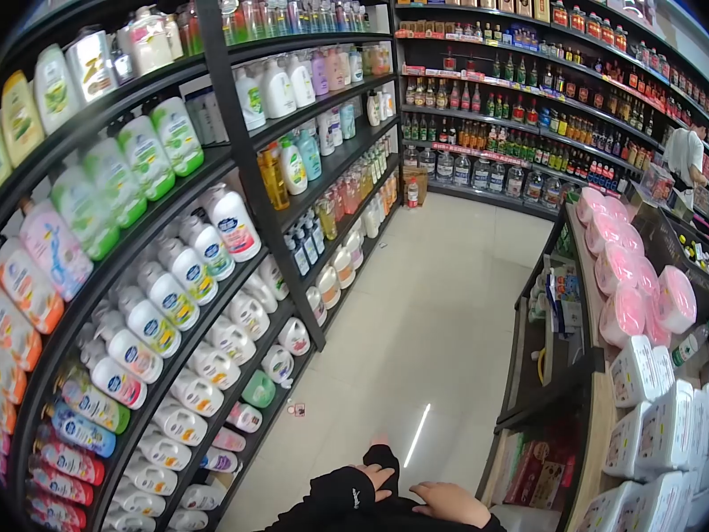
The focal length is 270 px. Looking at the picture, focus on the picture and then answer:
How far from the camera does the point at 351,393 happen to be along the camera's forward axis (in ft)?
4.237

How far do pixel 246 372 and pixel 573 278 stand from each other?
1.414 metres

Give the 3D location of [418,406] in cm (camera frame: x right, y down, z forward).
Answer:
(30.9, 68.5, 118.5)

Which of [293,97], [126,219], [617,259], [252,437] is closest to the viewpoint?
[126,219]

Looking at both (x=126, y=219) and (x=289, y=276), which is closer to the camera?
(x=126, y=219)

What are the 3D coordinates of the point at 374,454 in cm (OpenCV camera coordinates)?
(8.3, 81.5, 97.1)

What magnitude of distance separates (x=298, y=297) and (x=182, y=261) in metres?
0.592

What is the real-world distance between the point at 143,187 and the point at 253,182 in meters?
0.345

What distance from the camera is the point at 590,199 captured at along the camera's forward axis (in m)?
0.724

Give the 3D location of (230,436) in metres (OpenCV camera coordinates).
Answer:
(-0.545, 0.736, 0.926)

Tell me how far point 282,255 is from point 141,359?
2.018ft

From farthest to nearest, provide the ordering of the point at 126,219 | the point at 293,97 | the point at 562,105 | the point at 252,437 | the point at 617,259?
the point at 562,105, the point at 252,437, the point at 293,97, the point at 617,259, the point at 126,219

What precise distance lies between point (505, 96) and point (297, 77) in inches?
66.51

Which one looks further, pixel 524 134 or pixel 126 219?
pixel 524 134

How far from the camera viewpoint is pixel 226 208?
27.49 inches

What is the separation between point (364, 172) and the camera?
1.491 metres

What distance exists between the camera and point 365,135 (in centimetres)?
150.4

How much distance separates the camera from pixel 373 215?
1.810 meters

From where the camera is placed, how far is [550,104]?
1.373 meters

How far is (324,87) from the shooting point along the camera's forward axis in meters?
1.039

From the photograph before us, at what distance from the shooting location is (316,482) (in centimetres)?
32.2

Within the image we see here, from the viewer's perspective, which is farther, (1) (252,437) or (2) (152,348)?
(1) (252,437)

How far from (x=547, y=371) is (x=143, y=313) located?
1251 millimetres
